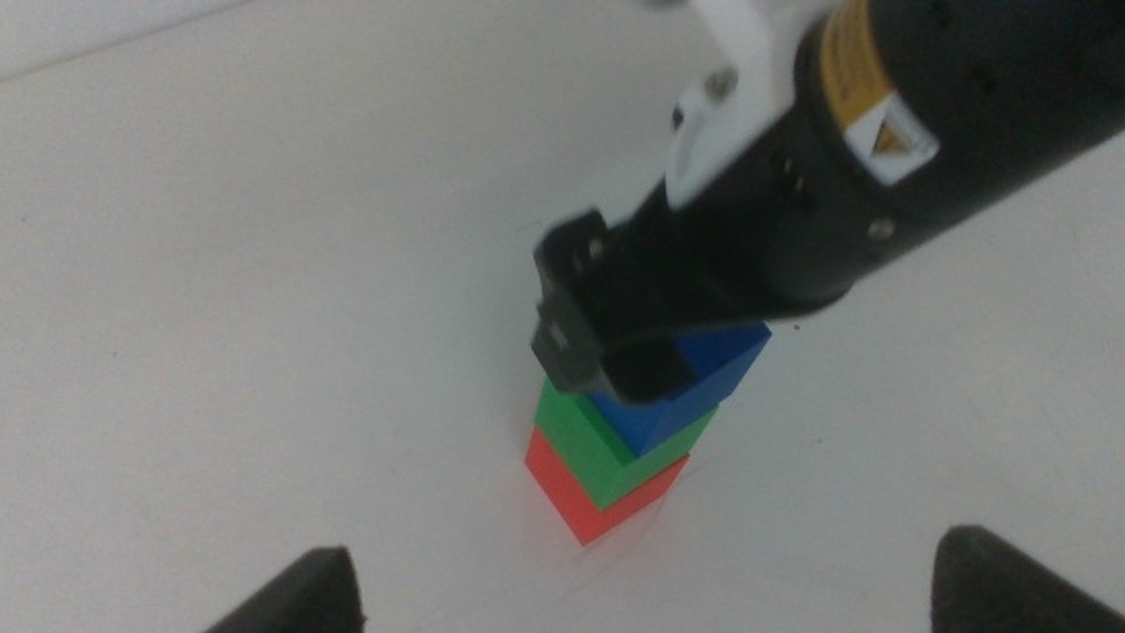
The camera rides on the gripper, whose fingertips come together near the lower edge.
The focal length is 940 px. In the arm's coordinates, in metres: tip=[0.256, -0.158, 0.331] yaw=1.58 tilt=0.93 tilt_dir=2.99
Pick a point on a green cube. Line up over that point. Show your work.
Green cube: at (611, 472)
Going straight down, the gripper lands: below the image
Offset right in the image ≈ 0.035 m
Offset up in the image ≈ 0.119 m
Image right, in the arm's axes = (cos(yaw), sin(yaw)) = (cos(1.58), sin(1.58)) = (-0.009, 1.000)
Image up, in the arm's axes = (-sin(yaw), cos(yaw)) = (-1.000, -0.009)
Move = offset right × image right + offset up × image up = 0.035 × (-0.009, 1.000) + 0.119 × (-1.000, -0.009) = (-0.119, 0.034) m
Goal = tip + move = (0.256, -0.158) + (-0.119, 0.034) = (0.137, -0.124) m
Distance to move = √((-0.119)² + 0.034²) = 0.124 m
Lined up already (within 0.02 m)? 0.124 ≥ 0.02, so no
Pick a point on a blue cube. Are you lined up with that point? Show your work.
Blue cube: at (720, 352)
Going straight down, the gripper lands: below the image
Offset right in the image ≈ 0.059 m
Offset up in the image ≈ 0.132 m
Image right, in the arm's axes = (cos(yaw), sin(yaw)) = (cos(1.58), sin(1.58)) = (-0.009, 1.000)
Image up, in the arm's axes = (-sin(yaw), cos(yaw)) = (-1.000, -0.009)
Move = offset right × image right + offset up × image up = 0.059 × (-0.009, 1.000) + 0.132 × (-1.000, -0.009) = (-0.133, 0.058) m
Goal = tip + move = (0.256, -0.158) + (-0.133, 0.058) = (0.123, -0.100) m
Distance to move = √((-0.133)² + 0.058²) = 0.145 m
Lined up (within 0.02 m)? 0.145 ≥ 0.02, so no
